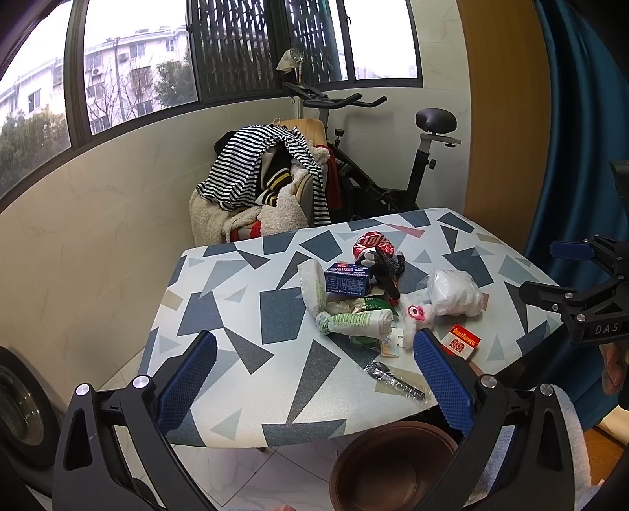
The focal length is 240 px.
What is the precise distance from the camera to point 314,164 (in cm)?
90.6

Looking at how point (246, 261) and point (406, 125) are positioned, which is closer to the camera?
point (246, 261)

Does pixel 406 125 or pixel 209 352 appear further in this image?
pixel 406 125

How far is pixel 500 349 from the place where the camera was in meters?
0.31

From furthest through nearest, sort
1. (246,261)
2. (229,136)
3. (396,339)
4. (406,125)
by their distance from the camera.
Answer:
1. (406,125)
2. (229,136)
3. (246,261)
4. (396,339)

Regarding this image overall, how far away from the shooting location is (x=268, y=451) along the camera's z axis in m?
0.61

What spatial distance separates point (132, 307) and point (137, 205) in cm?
49.4

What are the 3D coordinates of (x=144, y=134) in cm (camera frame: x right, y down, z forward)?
(-75.0, -56.6, 77.0)

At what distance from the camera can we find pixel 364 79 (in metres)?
1.26

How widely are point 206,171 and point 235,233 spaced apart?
446 mm

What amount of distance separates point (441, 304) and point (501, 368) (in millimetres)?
167

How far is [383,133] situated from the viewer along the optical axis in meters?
1.28

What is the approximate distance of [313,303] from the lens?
0.41 meters

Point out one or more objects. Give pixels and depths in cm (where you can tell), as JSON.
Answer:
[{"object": "brown bin", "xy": [393, 468]}, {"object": "exercise bike", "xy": [418, 171], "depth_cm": 104.9}, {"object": "blue carton", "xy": [346, 279], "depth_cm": 44.5}, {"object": "red cigarette box", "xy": [460, 341], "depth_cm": 32.4}, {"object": "wrapped plastic spoon", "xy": [393, 379], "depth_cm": 32.2}, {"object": "patterned table", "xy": [243, 314], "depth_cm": 47.6}]

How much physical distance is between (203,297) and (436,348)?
54.1 centimetres

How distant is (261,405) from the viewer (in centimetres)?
31.1

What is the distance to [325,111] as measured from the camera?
1.14m

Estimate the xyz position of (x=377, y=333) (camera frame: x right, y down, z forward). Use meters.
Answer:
(0.094, 0.104, 0.330)
